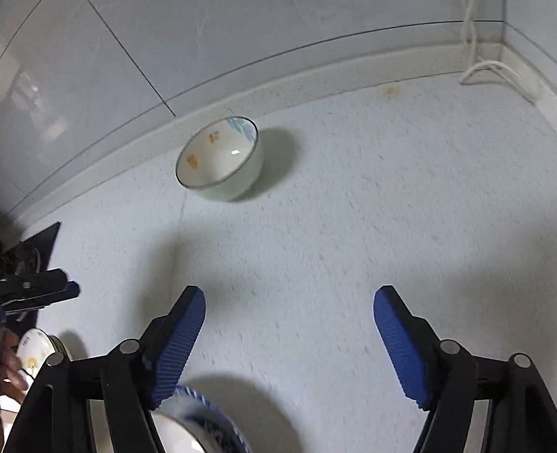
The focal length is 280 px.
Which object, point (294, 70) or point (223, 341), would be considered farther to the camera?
point (294, 70)

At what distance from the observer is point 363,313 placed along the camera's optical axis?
244mm

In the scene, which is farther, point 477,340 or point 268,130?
point 268,130

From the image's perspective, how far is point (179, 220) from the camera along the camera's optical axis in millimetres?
391

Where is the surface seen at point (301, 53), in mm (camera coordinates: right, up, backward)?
(34, 263, -367)

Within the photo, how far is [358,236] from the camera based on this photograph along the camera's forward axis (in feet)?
0.93

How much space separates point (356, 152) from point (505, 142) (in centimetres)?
20.8

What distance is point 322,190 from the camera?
32.5 cm

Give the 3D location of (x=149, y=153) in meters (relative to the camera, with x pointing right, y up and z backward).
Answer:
(-0.263, 0.146, -0.512)

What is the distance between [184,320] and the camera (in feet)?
0.29

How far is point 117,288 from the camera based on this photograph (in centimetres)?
37.6

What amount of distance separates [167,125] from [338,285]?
1.376 ft

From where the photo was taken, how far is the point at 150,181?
1.541 feet

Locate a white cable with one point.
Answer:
(470, 25)

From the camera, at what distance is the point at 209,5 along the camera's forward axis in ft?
0.96

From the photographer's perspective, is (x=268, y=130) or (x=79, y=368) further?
(x=268, y=130)

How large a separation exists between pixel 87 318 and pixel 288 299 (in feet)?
1.17

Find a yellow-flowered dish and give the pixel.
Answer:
(34,350)

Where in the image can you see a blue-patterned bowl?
[226, 447]

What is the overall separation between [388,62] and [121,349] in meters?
0.47
